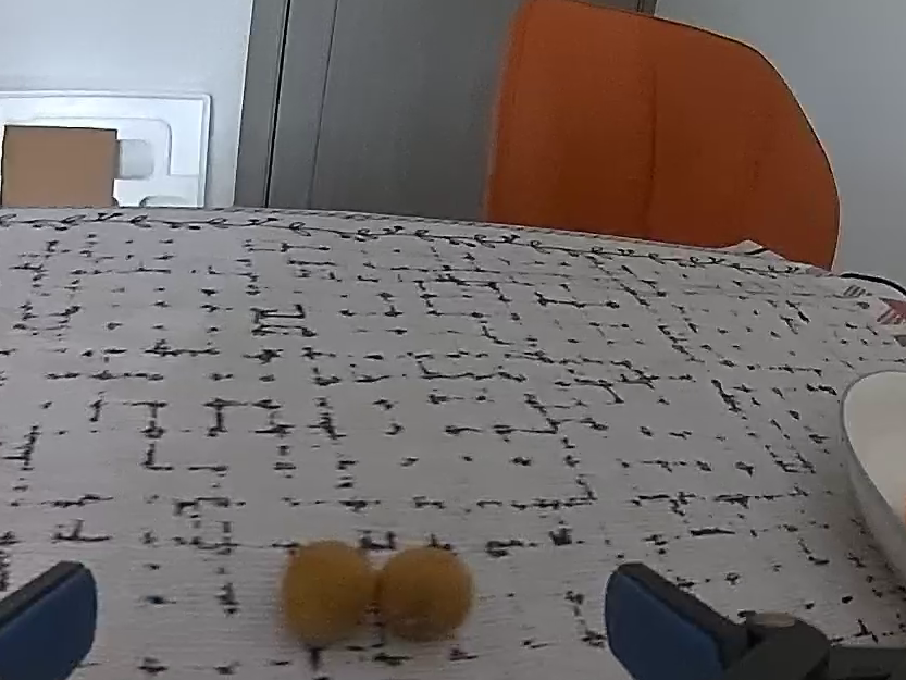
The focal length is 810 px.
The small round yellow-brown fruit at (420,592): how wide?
~2.7 cm
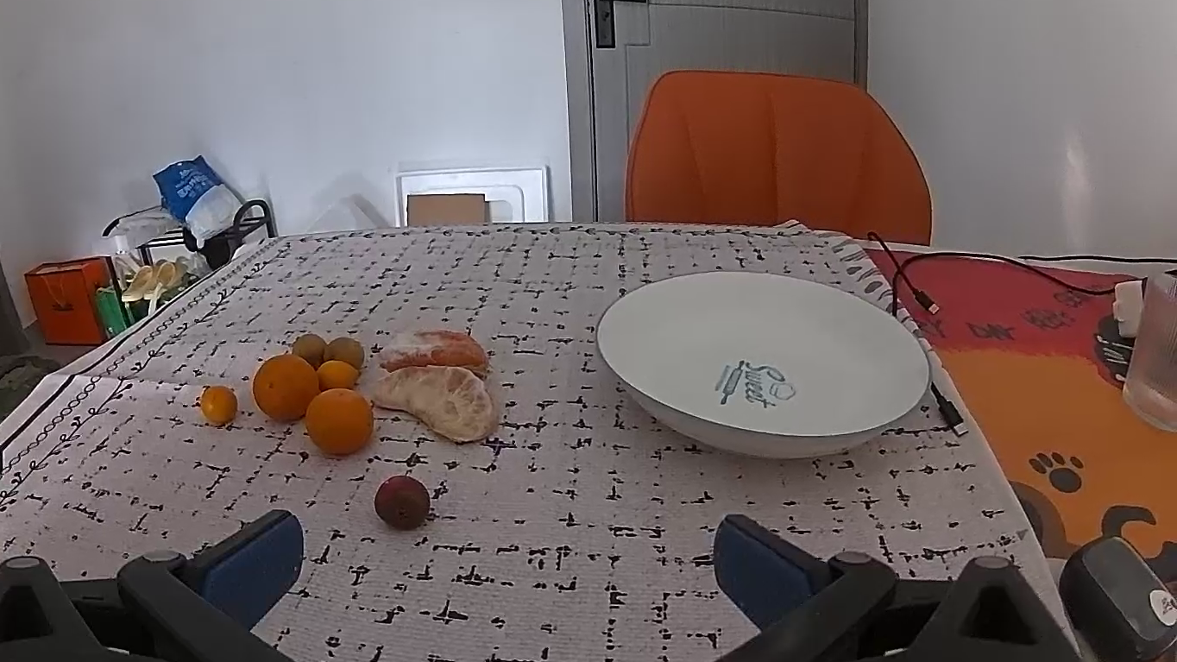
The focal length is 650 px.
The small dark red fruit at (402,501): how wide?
~2.6 cm
